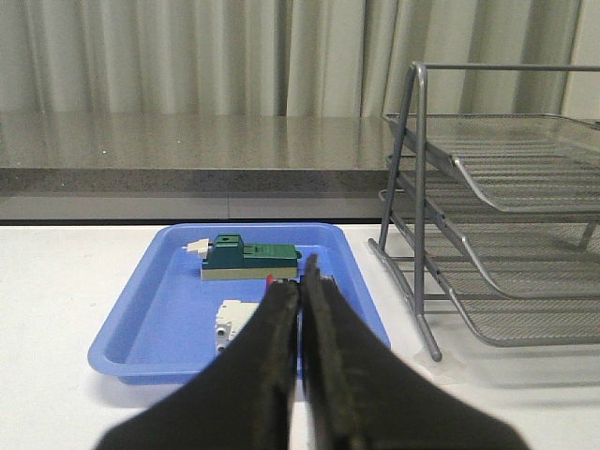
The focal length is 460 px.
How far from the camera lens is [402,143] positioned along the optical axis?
1.812 ft

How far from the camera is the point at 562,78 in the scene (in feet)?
4.231

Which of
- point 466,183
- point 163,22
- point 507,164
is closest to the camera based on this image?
point 466,183

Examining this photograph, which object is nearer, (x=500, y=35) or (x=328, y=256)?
(x=328, y=256)

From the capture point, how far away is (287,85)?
4.199 ft

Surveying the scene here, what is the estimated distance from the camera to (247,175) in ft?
2.391

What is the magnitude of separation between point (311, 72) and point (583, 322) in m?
0.974

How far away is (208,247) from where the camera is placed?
1.866 feet

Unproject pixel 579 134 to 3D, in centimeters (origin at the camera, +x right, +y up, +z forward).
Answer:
(37.1, 9.3, 61.6)

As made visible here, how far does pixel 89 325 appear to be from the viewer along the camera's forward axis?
0.481 m

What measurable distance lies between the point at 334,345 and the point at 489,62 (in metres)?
1.412

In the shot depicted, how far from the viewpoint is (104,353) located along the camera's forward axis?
39.1 cm

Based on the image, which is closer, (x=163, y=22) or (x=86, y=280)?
(x=86, y=280)

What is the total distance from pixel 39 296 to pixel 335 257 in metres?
0.358

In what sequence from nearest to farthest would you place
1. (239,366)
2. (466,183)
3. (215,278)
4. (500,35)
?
(239,366) → (466,183) → (215,278) → (500,35)

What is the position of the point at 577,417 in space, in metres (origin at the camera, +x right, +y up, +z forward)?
(0.221, -0.171, 0.370)

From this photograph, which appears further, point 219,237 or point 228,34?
point 228,34

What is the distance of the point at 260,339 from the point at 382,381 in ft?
0.084

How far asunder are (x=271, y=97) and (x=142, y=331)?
2.964 ft

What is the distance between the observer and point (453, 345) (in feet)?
1.514

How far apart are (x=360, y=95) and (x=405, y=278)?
84.7 cm

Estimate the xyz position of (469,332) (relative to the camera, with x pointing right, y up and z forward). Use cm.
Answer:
(17.5, -13.3, 48.1)

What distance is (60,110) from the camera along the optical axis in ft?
4.084
